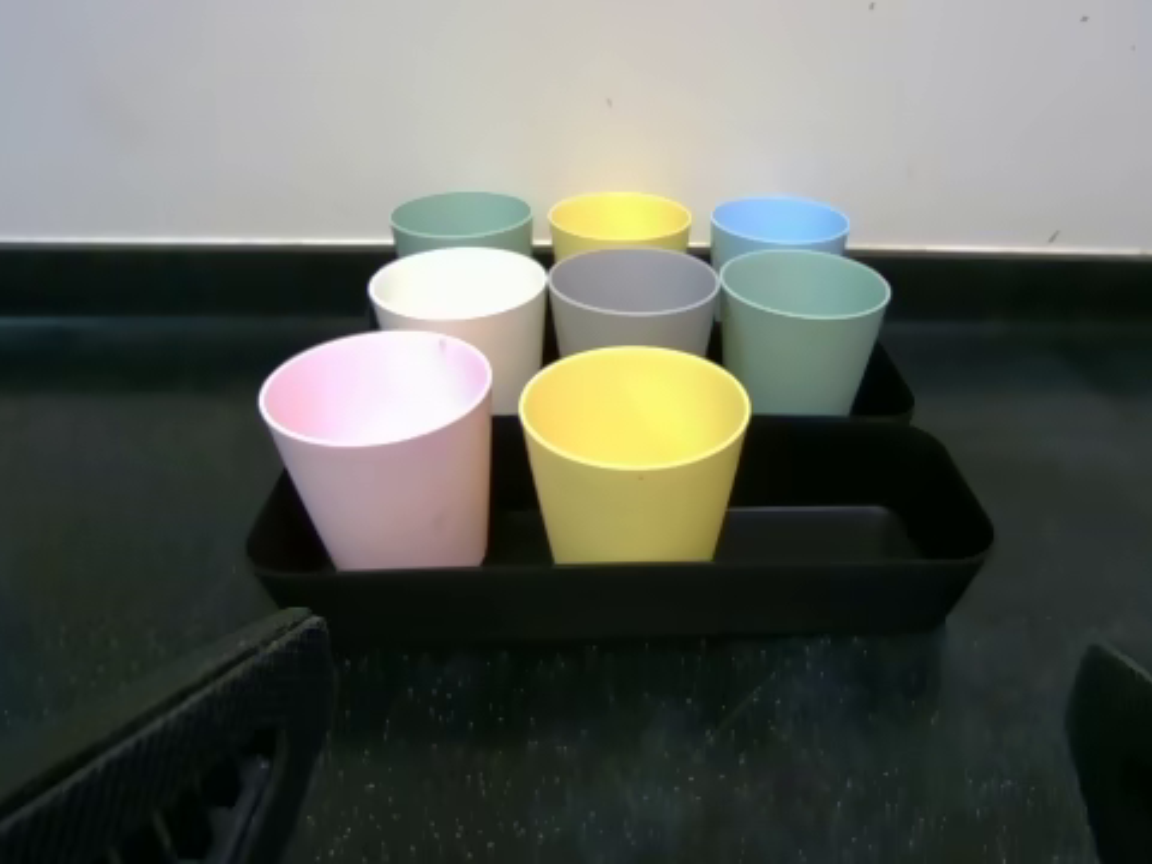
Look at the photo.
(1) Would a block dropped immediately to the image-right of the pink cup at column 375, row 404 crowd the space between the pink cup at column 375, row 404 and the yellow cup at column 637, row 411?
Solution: yes
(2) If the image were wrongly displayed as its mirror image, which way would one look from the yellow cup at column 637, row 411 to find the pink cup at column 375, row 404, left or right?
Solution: right
